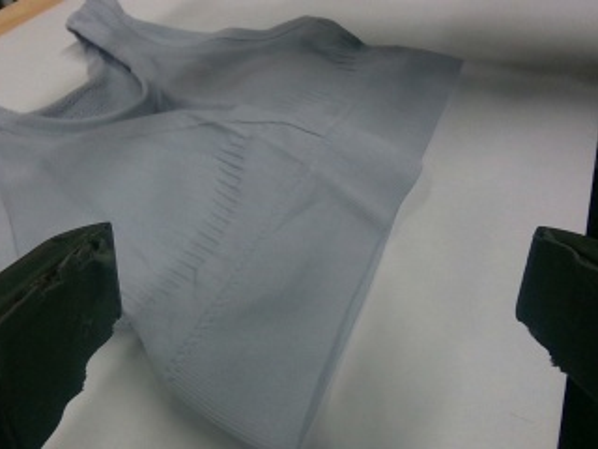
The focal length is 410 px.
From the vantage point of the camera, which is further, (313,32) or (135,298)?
(313,32)

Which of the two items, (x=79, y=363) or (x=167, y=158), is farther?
(x=167, y=158)

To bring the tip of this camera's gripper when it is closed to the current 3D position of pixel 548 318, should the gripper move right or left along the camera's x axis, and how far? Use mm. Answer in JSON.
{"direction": "right", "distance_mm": 45}

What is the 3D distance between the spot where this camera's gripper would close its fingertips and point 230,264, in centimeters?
8.4

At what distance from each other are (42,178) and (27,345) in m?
0.18

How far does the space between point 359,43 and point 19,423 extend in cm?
34.1

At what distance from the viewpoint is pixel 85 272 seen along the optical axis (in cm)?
7.5

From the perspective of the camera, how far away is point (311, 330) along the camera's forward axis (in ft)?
0.65

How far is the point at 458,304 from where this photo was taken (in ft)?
0.67

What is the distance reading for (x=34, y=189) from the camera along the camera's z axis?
0.663 feet

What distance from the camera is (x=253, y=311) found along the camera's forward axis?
0.18 meters

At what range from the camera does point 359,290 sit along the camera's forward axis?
0.21 m

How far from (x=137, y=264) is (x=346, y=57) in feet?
0.76

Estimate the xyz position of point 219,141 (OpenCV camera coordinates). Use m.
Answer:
(-0.044, -0.046, 0.222)

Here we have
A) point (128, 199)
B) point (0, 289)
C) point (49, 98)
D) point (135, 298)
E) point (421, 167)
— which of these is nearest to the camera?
point (0, 289)

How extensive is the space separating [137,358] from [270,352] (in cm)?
6.5

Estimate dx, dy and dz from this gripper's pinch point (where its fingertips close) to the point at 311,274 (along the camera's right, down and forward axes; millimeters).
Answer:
(2, 18, 96)

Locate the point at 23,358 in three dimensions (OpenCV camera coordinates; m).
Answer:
(-0.042, 0.021, 0.060)

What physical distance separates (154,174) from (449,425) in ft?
0.60

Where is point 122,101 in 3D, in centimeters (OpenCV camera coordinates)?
(-12.9, -8.9, 29.0)

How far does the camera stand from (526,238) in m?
0.23

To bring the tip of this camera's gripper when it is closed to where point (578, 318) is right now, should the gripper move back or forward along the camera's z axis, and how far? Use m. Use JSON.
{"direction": "back", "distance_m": 0.038}

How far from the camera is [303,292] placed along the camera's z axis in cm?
20.4

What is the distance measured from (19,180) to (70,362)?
0.18 meters

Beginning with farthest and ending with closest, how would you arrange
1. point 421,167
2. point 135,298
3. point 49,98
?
point 49,98, point 421,167, point 135,298

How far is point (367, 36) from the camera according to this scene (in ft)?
1.17

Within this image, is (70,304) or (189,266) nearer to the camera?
(70,304)
